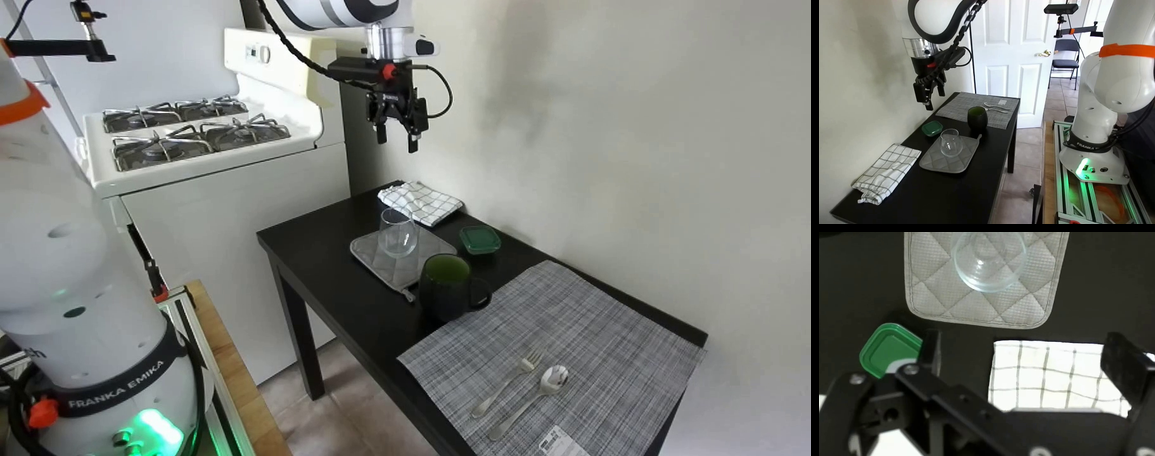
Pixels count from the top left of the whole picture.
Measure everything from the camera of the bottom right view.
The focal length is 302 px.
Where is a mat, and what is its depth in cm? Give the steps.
Position in the image: (980, 310)
Edge pixels: (904, 238), (1064, 254)
Size in the image = sqrt((1064 - 904)^2 + (254 - 238)^2) = 161 px
Physical size: about 21.2 cm
Distance from the camera = focal length * physical size / size in the image = 302 * 21.2 / 161 = 39.8 cm
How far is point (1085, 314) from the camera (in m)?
0.433
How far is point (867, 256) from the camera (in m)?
0.416
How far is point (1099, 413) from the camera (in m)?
0.095
